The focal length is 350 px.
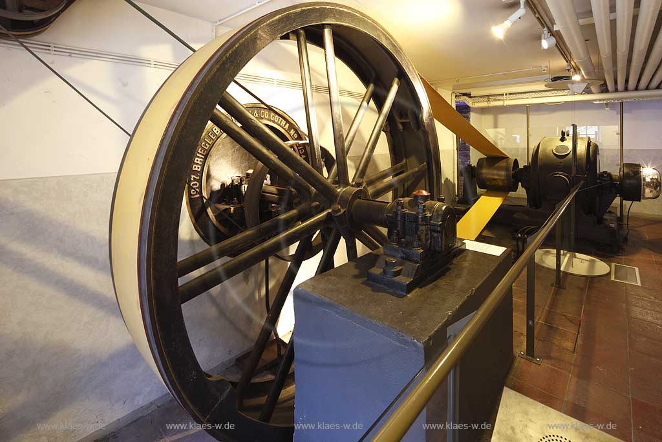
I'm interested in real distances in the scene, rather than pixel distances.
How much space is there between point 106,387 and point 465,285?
184cm

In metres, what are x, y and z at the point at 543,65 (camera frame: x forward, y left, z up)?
(4.04, -2.44, 1.79)

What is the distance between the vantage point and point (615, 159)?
4316mm

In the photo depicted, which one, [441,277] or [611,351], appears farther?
[611,351]

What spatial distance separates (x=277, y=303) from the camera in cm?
156

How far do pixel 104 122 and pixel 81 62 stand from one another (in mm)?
272

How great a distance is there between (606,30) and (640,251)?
2.42 metres

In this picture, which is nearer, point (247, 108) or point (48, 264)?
point (48, 264)

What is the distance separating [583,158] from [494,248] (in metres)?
2.74

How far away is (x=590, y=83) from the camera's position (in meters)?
4.19

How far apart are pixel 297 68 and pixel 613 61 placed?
3876 millimetres

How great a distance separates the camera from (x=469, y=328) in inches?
31.9

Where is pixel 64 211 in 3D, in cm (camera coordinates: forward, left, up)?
(164, 124, 4)

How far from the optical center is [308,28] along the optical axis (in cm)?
159

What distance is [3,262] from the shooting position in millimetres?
1474

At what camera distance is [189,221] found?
2041 mm

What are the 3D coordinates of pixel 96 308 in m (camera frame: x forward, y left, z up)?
(1.76, 1.17, -0.44)

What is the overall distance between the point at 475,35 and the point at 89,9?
107 inches

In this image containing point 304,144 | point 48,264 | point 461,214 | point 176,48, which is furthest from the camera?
point 461,214

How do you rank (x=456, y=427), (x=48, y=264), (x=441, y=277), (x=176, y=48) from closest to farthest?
(x=456, y=427), (x=441, y=277), (x=48, y=264), (x=176, y=48)

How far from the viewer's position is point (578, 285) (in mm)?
2883

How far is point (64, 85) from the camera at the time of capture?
1578 millimetres

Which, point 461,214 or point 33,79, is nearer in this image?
point 33,79
